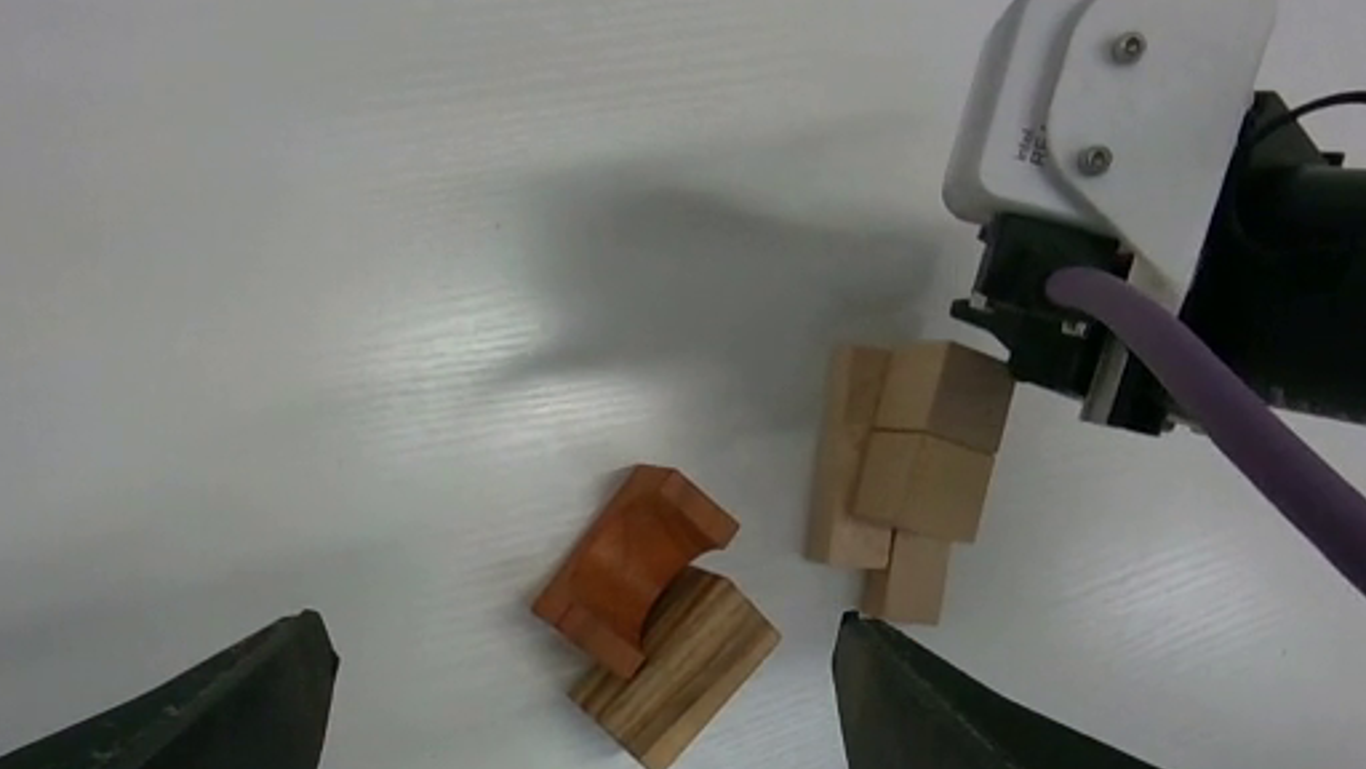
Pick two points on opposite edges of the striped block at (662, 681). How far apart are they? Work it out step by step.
Physical size ~ 5.9 cm
Endpoints: (612, 736), (744, 596)
Size in pixels = sqrt((744 - 612)**2 + (736 - 596)**2) = 192 px
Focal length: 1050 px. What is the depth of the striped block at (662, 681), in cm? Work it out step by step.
Depth = focal length * physical size / size in pixels = 1050 * 5.9 / 192 = 32.3 cm
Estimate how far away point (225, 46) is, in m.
0.285
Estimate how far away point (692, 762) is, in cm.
35.5
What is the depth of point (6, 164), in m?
0.269
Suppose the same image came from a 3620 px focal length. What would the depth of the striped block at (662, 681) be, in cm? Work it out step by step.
Depth = focal length * physical size / size in pixels = 3620 * 5.9 / 192 = 111.2 cm
